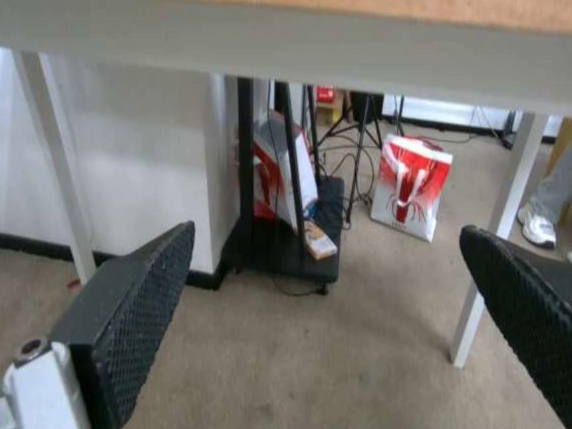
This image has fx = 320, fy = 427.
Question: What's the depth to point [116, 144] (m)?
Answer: 1.001 metres

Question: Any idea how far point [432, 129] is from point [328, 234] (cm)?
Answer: 200.3 centimetres

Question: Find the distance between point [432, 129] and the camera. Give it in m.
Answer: 2.798 metres

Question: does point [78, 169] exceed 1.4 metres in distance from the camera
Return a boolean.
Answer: False

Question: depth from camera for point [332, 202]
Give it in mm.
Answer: 1453 millimetres

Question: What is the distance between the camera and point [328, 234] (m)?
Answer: 1.262 metres

